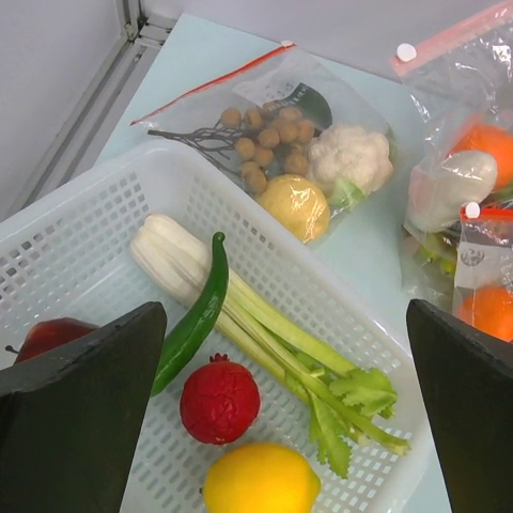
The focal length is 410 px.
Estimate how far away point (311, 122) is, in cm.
46.9
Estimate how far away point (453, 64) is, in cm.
31.8
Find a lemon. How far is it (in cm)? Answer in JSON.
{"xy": [259, 478], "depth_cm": 30.3}
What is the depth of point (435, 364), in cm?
11.9
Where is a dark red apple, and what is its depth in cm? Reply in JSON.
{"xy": [47, 336], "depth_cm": 30.7}
